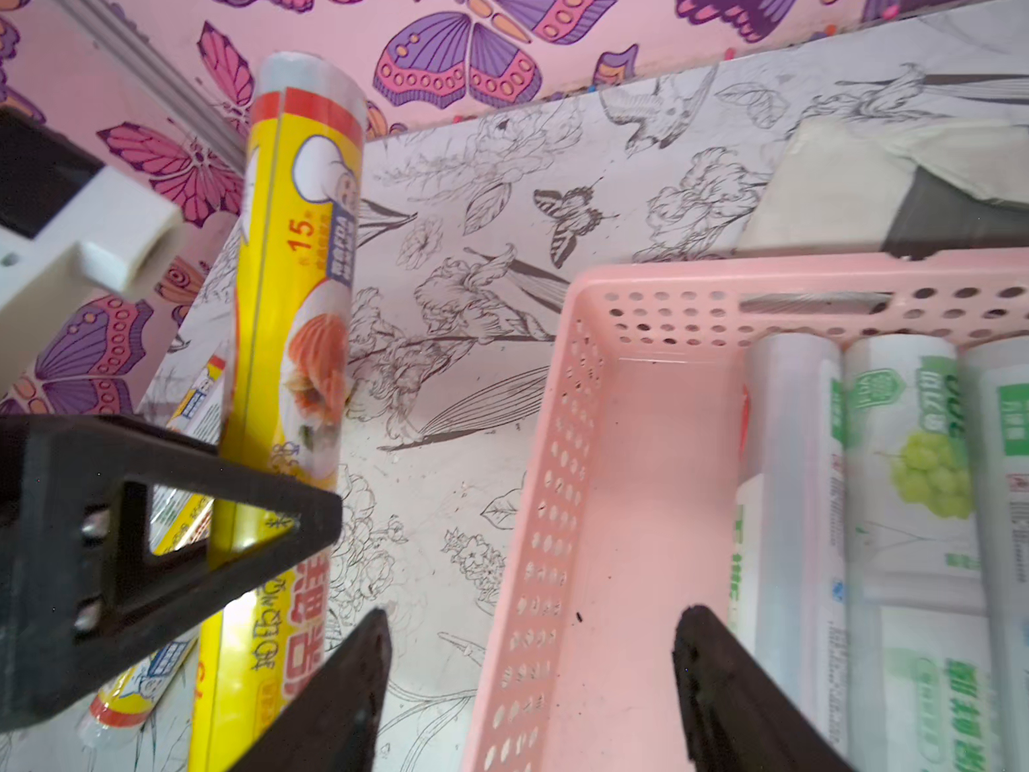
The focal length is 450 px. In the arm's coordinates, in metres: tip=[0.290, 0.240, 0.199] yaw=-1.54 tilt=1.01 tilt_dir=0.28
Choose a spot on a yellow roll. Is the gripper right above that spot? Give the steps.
Yellow roll: at (304, 299)
Spot straight below the gripper: (662, 640)
Error right in the picture ≈ -0.078 m
Error up in the picture ≈ 0.093 m
Picture right, in the arm's axes = (cos(yaw), sin(yaw)) = (cos(-1.54), sin(-1.54)) = (0.031, -1.000)
Picture up, in the arm's axes = (-sin(yaw), cos(yaw)) = (1.000, 0.031)
Move = error right × picture right + error up × picture up = -0.078 × (0.031, -1.000) + 0.093 × (1.000, 0.031) = (0.091, 0.081) m
New position = tip + move = (0.290, 0.240) + (0.091, 0.081) = (0.381, 0.321) m
Length of the move = √(0.091² + 0.081²) = 0.122 m
Lined up (within 0.02 m)? 0.122 ≥ 0.02, so no
